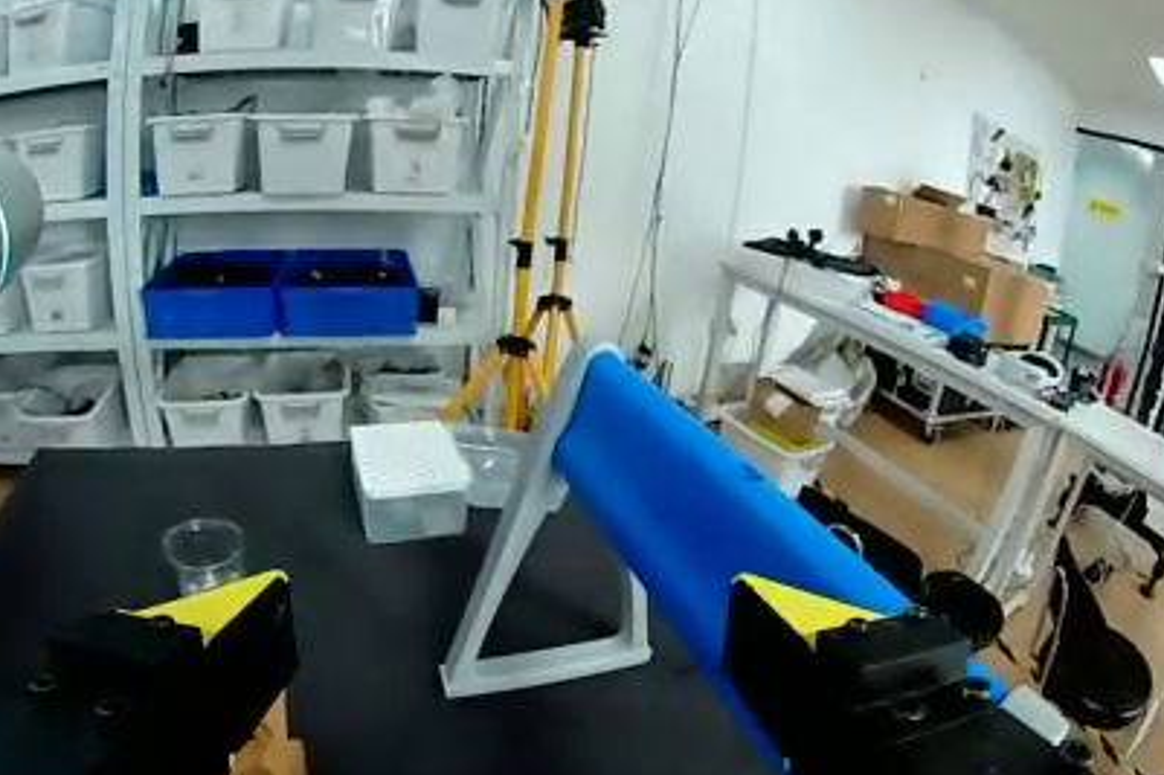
The white tip box is approximately eleven centimetres in width.
